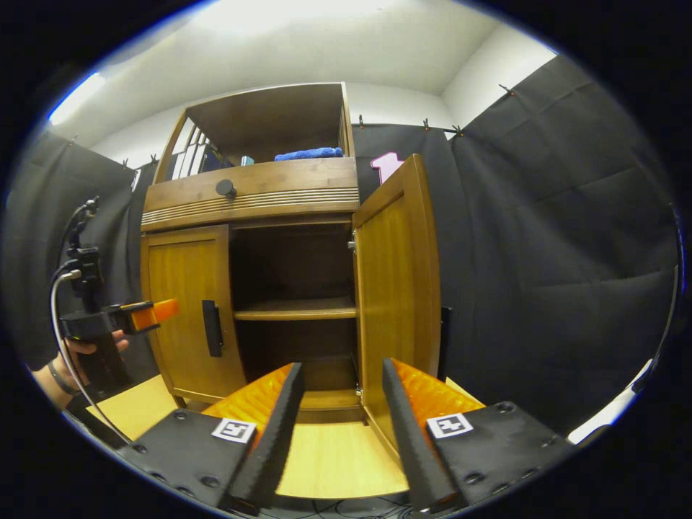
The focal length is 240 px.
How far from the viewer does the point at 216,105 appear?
0.56 m

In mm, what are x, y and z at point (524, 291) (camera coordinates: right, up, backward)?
(738, -143, -733)

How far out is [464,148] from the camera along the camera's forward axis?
1.05 meters

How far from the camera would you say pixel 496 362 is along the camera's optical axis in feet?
2.65

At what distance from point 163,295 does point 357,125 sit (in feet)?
4.26

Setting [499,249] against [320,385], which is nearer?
[320,385]

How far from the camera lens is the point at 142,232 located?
41.9cm

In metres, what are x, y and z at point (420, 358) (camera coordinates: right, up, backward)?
(0.072, -0.106, -0.192)

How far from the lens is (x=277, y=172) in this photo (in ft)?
1.56

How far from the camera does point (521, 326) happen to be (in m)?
0.72

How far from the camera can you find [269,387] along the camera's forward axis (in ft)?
0.33

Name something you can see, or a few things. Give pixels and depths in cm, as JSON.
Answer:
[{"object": "wooden cabinet", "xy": [249, 194], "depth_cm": 46.2}]

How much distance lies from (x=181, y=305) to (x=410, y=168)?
560 mm

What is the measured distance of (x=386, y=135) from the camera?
43.29 inches

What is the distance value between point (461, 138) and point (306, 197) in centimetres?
118.7

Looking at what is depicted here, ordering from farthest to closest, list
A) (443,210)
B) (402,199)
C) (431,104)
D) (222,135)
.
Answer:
1. (431,104)
2. (443,210)
3. (222,135)
4. (402,199)

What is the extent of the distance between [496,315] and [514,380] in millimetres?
372

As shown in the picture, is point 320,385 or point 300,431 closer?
point 300,431
